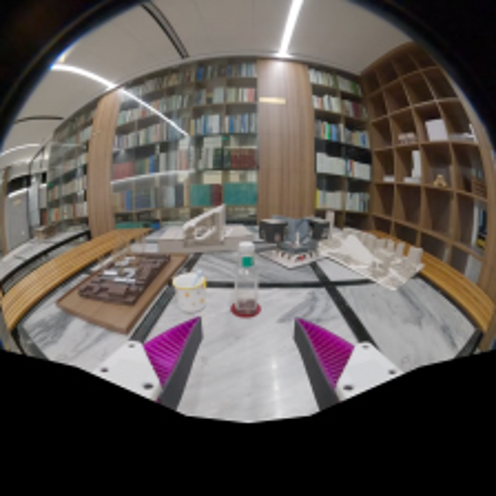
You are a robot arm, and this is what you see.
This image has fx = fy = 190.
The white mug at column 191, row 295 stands 0.090 meters high.
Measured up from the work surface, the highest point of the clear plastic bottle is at 0.201 meters.
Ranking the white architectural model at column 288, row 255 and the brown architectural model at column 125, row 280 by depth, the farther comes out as the white architectural model.
